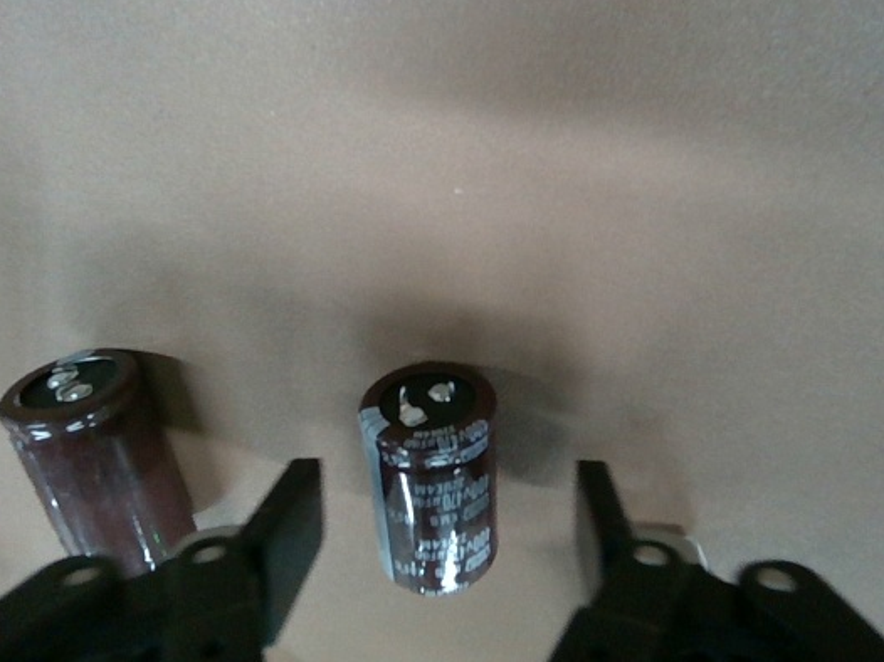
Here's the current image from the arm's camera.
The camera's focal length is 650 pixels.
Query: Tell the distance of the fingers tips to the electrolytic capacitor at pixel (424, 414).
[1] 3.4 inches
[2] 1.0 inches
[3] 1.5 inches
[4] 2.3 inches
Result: [3] 1.5 inches
